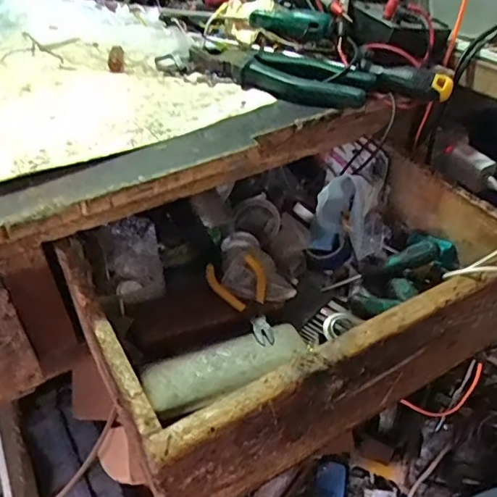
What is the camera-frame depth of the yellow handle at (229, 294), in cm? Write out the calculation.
Edge pixels: (209, 285), (264, 270)
Real size across the line of sight ≈ 5.7 cm
Apparent size = √((264 − 209)² + (285 − 270)²) = 57 px
Focal length ≈ 520 px
Distance = focal length × real size ÷ apparent size = 520 × 5.7 ÷ 57 = 52.0 cm
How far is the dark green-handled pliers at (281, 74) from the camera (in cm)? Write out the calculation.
Edge pixels: (188, 58), (367, 94)
Real size across the line of sight ≈ 18.8 cm
Apparent size = √((367 − 188)² + (94 − 58)²) = 183 px
Distance = focal length × real size ÷ apparent size = 520 × 18.8 ÷ 183 = 53.4 cm
